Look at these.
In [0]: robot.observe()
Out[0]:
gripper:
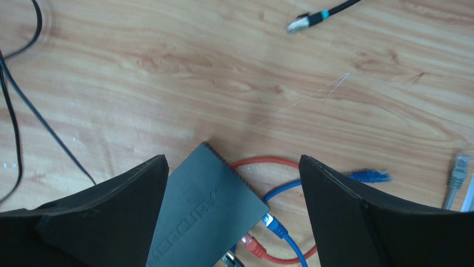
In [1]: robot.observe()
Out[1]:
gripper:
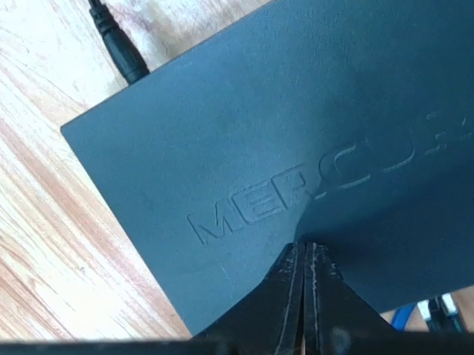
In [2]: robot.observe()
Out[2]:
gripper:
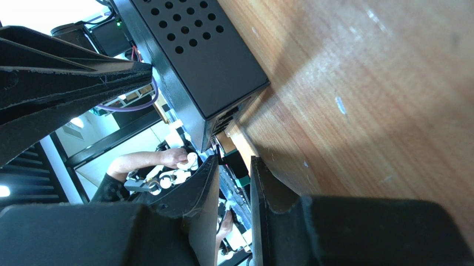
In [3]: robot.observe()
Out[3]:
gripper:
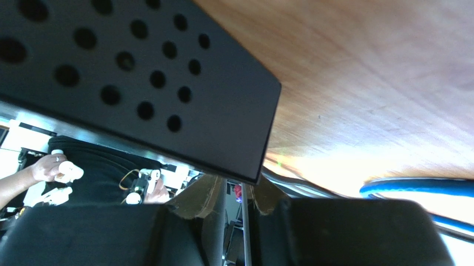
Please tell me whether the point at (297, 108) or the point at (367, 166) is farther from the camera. the point at (367, 166)
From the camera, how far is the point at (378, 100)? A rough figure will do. about 5cm
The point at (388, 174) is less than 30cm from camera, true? yes
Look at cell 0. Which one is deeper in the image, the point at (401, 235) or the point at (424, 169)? the point at (424, 169)
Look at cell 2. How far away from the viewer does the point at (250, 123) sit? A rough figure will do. about 12cm
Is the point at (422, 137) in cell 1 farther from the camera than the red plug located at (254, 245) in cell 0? no
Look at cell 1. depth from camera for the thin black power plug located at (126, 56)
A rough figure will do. about 17cm
